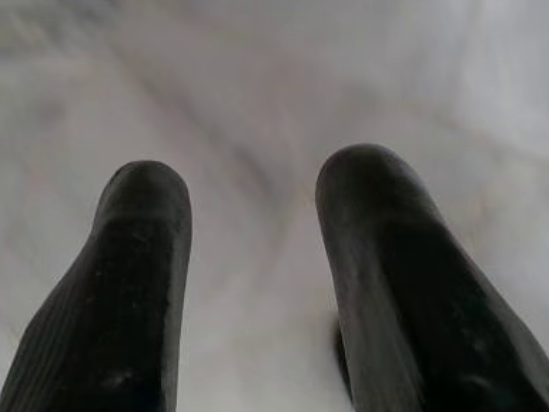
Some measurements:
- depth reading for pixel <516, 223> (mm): 658
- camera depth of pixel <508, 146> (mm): 667
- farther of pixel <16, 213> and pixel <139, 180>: pixel <16, 213>
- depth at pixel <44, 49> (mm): 747
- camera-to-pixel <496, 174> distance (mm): 664
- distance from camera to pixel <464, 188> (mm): 663
